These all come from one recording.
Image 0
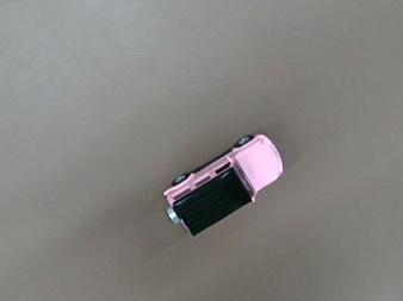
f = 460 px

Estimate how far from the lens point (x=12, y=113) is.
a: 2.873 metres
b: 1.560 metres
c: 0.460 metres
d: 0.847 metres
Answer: c
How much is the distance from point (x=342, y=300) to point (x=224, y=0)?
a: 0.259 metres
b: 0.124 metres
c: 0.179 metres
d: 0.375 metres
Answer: d
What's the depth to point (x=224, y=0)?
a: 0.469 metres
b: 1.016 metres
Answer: a
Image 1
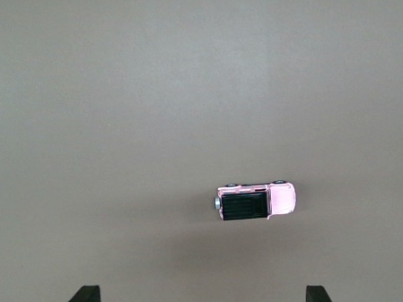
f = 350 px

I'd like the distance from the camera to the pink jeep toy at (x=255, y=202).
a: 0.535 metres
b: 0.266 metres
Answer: a
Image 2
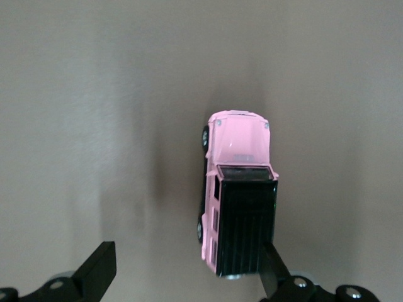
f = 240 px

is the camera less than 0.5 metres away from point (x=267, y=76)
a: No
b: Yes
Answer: b
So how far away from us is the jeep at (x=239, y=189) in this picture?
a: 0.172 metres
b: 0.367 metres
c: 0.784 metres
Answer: a
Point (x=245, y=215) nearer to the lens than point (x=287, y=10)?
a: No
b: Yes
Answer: b
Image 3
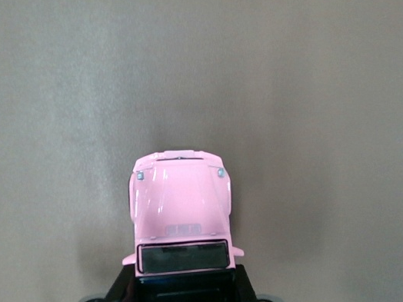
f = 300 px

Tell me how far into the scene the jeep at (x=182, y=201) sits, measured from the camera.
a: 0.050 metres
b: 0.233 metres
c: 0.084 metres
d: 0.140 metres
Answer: d
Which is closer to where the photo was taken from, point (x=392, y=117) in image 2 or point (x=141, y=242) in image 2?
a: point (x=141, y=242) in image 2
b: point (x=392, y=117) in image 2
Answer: a
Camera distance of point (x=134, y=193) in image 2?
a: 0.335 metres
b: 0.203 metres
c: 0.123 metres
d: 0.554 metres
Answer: b
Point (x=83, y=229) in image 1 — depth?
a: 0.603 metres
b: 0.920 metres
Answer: a
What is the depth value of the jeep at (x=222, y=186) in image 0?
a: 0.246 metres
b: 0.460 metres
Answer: b
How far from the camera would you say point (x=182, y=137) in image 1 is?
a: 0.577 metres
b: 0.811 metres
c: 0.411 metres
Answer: a
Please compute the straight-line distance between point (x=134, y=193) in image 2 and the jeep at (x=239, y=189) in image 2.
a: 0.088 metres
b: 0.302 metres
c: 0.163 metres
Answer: a
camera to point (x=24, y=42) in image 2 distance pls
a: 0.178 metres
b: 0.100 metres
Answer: a
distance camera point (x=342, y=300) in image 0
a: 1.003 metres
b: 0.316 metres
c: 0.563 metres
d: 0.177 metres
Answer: c
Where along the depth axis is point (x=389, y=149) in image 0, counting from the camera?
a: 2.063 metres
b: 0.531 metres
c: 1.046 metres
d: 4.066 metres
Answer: b
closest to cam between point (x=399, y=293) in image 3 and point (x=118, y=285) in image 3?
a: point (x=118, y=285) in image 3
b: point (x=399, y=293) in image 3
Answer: a
